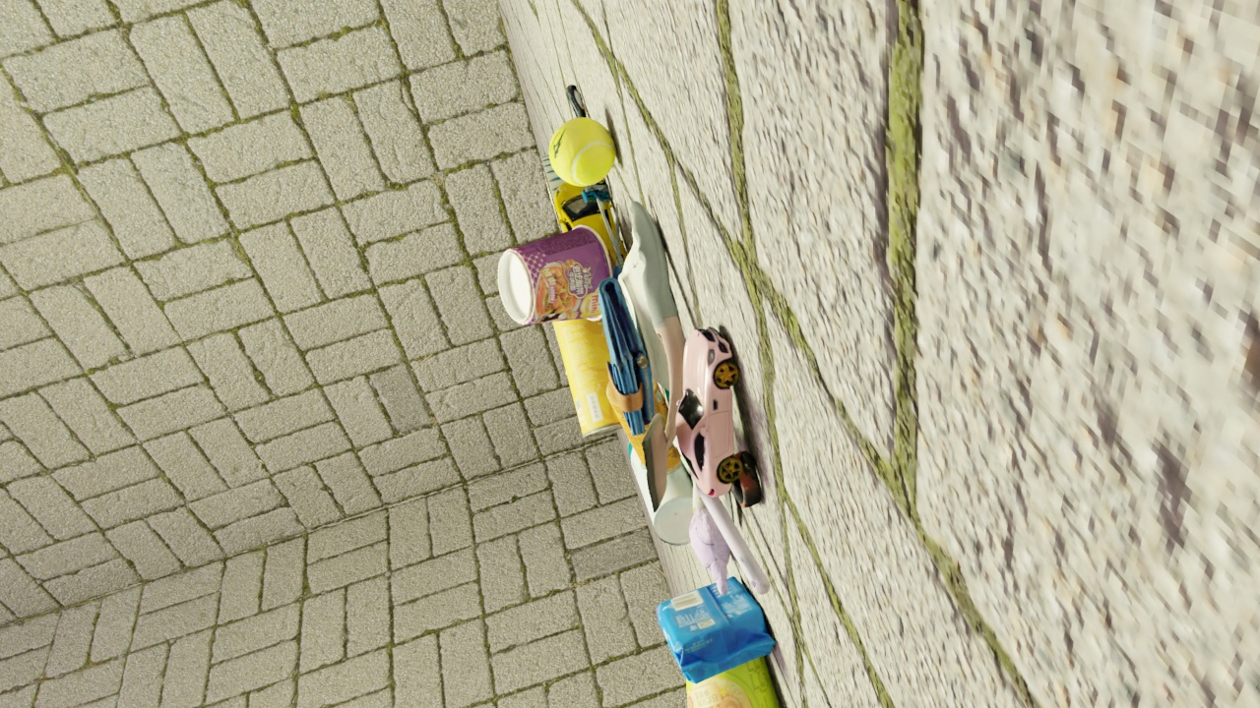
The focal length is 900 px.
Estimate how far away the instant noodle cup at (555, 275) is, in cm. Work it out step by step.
Edges: (497, 275), (611, 275)
Actual size across the line of sight: about 12.7 cm
Apparent size = 611 - 497 = 114 px
Distance = focal length * actual size / apparent size = 900 * 12.7 / 114 = 100.3 cm
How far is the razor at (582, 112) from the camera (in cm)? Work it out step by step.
Edges: (574, 84), (594, 200)
Actual size across the line of sight: about 13.7 cm
Apparent size = sqrt((594 - 574)^2 + (200 - 84)^2) = 118 px
Distance = focal length * actual size / apparent size = 900 * 13.7 / 118 = 104.5 cm
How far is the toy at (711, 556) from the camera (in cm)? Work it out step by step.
Edges: (690, 523), (727, 590)
Actual size across the line of sight: about 8.0 cm
Apparent size = sqrt((727 - 690)^2 + (590 - 523)^2) = 77 px
Distance = focal length * actual size / apparent size = 900 * 8.0 / 77 = 93.5 cm
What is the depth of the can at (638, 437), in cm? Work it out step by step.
Edges: (654, 382), (676, 468)
Actual size across the line of sight: about 10.3 cm
Apparent size = sqrt((676 - 654)^2 + (468 - 382)^2) = 89 px
Distance = focal length * actual size / apparent size = 900 * 10.3 / 89 = 104.2 cm
